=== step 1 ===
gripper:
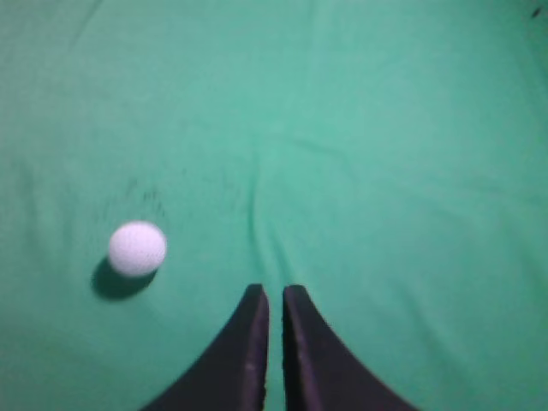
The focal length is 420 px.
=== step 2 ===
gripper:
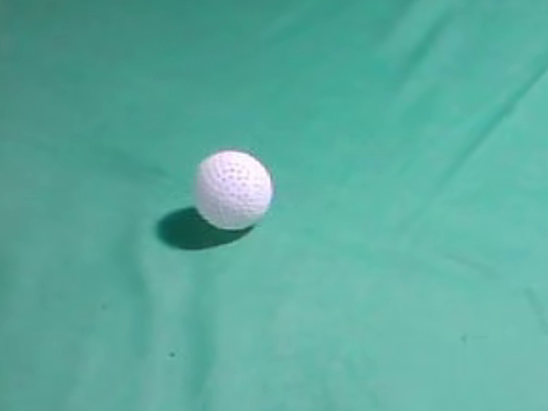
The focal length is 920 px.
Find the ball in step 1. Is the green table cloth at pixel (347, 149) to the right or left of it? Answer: right
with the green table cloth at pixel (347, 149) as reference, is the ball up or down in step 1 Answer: down
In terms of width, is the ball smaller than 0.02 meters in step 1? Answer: no
